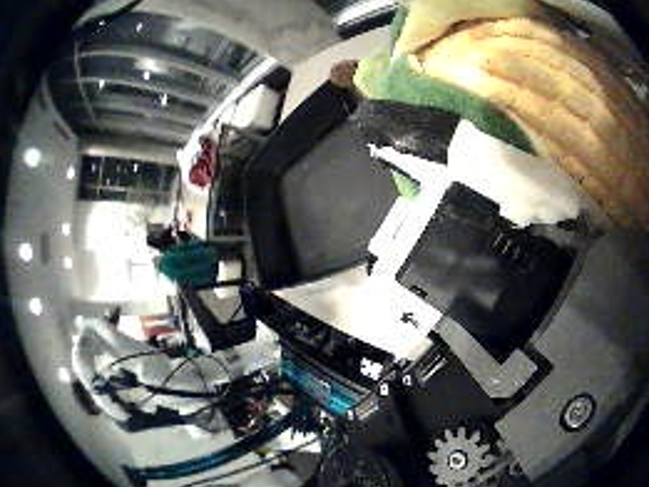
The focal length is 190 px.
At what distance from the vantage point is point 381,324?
1.311 feet

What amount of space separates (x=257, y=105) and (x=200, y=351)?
215.1 cm

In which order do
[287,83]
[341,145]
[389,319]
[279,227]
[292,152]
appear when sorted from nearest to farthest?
[389,319], [341,145], [292,152], [279,227], [287,83]

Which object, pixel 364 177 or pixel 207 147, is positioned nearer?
pixel 364 177

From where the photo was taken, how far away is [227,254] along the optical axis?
2.187 metres

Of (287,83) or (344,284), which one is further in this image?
(287,83)

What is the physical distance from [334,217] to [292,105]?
506 millimetres

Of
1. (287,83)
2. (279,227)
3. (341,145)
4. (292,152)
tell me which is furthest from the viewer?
(287,83)

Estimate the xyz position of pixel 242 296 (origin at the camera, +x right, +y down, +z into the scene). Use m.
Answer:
(-0.719, 0.467, 1.557)

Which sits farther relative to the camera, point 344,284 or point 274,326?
point 274,326

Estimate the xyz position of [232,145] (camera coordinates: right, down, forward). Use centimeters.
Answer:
(-153.8, -156.1, 266.9)

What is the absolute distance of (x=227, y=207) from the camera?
2591 millimetres

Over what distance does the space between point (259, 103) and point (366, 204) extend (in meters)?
1.962

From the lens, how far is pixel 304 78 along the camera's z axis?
56.4 centimetres

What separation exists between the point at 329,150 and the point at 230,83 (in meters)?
3.141

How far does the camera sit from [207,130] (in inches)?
56.45

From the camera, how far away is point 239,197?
7.596 feet

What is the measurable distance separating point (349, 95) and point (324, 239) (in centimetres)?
36.5

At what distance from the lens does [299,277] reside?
55.7 centimetres

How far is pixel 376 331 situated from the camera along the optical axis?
408mm

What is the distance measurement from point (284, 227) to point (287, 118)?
0.317 meters

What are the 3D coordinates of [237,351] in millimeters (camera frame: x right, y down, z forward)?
(-281, 341, 523)

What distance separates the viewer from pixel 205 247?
1954 mm
